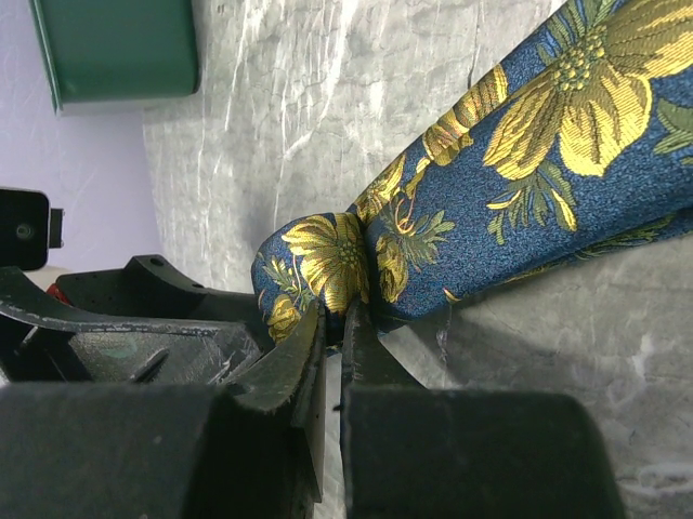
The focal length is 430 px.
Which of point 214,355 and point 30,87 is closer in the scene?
point 214,355

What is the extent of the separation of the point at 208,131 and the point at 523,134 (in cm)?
26.2

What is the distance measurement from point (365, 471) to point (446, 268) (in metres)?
0.080

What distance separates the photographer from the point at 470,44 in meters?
0.106

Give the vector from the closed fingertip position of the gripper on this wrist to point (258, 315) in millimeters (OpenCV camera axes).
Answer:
(-41, 9, 53)

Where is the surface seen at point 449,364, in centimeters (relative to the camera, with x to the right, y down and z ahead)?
(3.0, 3.4, 13.6)

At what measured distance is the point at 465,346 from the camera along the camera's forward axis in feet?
0.421

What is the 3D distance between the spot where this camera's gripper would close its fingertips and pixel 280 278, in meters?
0.023

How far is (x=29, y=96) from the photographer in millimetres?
479

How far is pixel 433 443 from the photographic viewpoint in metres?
0.031

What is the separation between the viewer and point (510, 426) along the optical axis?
0.032 metres

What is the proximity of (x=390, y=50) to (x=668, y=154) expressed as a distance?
0.090 metres

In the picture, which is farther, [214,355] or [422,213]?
[214,355]

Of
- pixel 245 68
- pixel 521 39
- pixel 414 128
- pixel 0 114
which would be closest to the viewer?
pixel 521 39

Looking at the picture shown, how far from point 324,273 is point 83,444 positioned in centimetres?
10.2

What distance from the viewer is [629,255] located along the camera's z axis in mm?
84

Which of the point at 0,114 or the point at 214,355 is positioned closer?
the point at 214,355

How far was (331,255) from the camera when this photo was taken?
0.440 ft

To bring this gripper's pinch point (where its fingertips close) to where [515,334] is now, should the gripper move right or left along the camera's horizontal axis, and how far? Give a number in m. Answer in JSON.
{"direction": "right", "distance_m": 0.048}

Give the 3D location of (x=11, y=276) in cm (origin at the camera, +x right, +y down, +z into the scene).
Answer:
(-14.0, 0.8, 17.1)

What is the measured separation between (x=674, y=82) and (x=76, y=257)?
0.646 metres

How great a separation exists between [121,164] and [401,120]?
1.730ft

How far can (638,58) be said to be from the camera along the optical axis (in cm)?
6.4

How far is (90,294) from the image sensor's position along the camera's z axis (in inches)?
8.26

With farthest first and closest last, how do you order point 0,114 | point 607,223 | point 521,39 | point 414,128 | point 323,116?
point 0,114
point 323,116
point 414,128
point 521,39
point 607,223

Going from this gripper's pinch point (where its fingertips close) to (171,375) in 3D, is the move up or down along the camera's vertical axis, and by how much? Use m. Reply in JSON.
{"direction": "down", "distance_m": 0.024}

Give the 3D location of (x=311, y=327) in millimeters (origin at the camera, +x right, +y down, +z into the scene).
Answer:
(-12, 19, 114)
